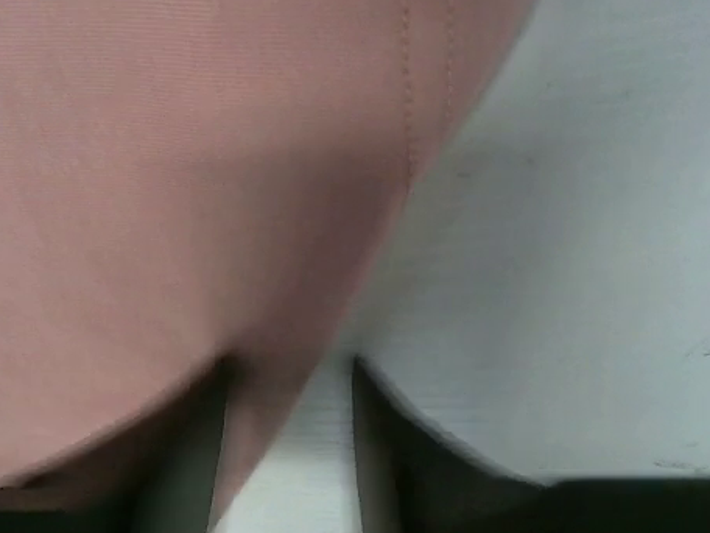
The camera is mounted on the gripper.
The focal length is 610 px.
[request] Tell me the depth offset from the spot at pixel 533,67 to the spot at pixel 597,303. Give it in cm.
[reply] approx. 2.5 centimetres
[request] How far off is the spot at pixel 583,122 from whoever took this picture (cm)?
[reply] approx. 10.6 centimetres
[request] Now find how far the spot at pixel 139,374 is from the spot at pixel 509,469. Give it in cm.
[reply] approx. 10.1 centimetres
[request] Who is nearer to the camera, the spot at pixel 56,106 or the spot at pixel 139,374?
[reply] the spot at pixel 56,106
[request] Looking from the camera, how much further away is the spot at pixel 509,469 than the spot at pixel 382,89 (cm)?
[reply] approx. 5.4 centimetres
